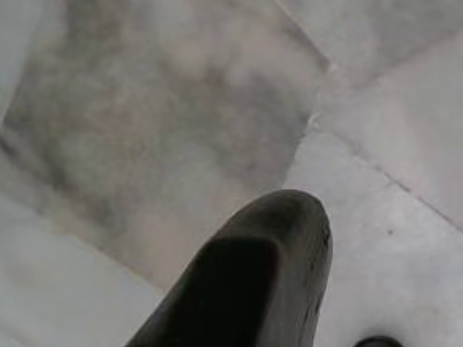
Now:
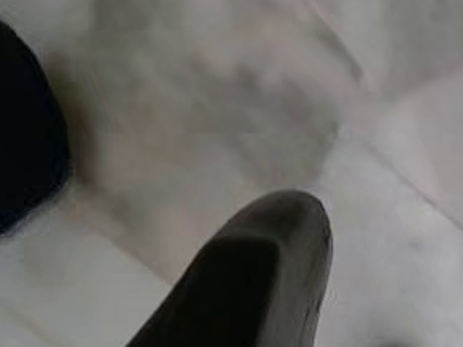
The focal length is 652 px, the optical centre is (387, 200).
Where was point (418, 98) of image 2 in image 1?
[385, 85]
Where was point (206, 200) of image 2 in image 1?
[182, 197]
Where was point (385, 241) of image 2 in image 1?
[360, 228]
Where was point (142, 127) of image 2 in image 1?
[116, 131]
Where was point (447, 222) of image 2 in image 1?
[420, 205]
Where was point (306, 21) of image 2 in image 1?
[271, 18]
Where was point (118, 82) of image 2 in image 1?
[91, 88]
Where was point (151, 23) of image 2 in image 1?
[122, 29]
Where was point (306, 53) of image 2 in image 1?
[273, 49]
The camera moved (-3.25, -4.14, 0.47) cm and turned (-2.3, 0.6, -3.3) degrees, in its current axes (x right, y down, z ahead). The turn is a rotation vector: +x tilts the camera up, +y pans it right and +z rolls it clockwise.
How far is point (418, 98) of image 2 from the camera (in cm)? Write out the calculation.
Same point in image 1: (385, 85)
Lens distortion: small
Corrected for the turn = (385, 85) rotated by (2.3, -0.6, 3.3) degrees = (386, 58)
Shift in y = 58 - 98 = -40 px
Pixels from centre = 58 - 200 = -142 px
Depth = (focal length * move down - pixels from centre * move ahead) / shift = (652 * (-4.14) - (-142) * 0.47) / (-40) = (-2699.28 - (-66.74)) / (-40) = -2632.54 / (-40) = 65.8 cm
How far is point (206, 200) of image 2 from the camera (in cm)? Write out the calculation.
Same point in image 1: (182, 197)
Lens distortion: small
Corrected for the turn = (182, 197) rotated by (2.3, -0.6, 3.3) degrees = (175, 159)
Shift in y = 159 - 200 = -41 px
Pixels from centre = 159 - 200 = -41 px
Depth = (focal length * move down - pixels from centre * move ahead) / shift = (652 * (-4.14) - (-41) * 0.47) / (-41) = (-2699.28 - (-19.27)) / (-41) = -2680.01 / (-41) = 65.4 cm
